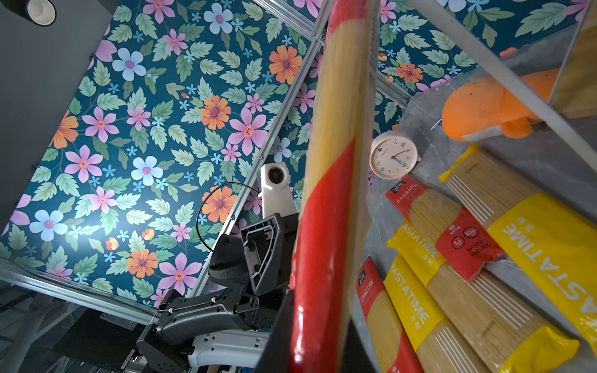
Operator: When adding a border on one side to centre the red-ended pack at column 444, row 222, which side gets the border, left or right?
Robot: right
Operator: If the camera pans left, does the red-ended pack at column 444, row 222 leave the frame earlier or later than whatever is at the centre right now?
Robot: earlier
Operator: A puck slides from the yellow PASTATIME pack at column 419, row 312 horizontally toward the left border of the image. Will it go over the image's central vertical line?
Robot: yes
Operator: Suppose you trimmed away the left half of the picture. Would most of the yellow PASTATIME pack at column 419, row 312 remain?
Robot: yes
